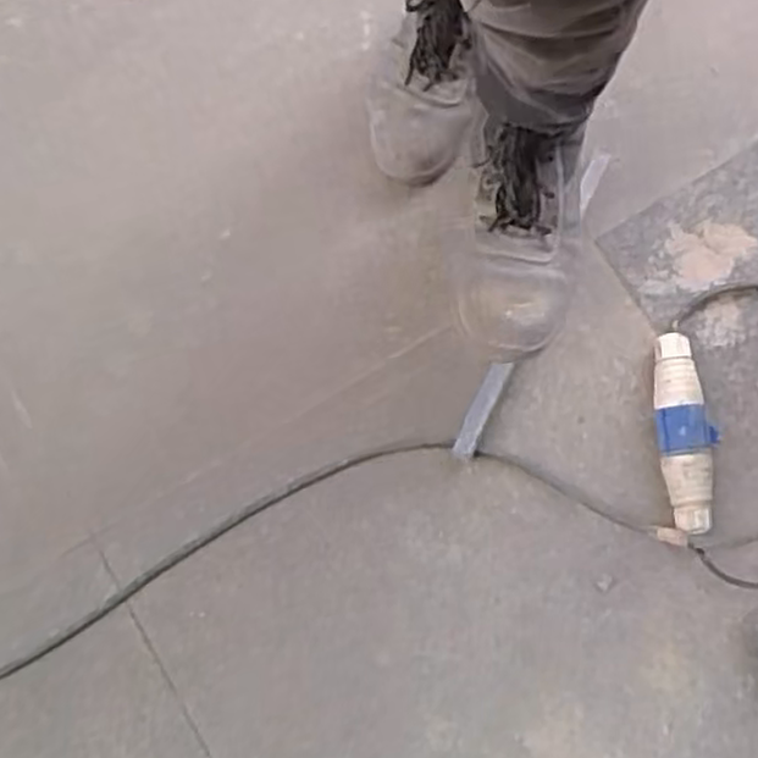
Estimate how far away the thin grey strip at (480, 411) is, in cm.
88.7
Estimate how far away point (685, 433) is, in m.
0.852
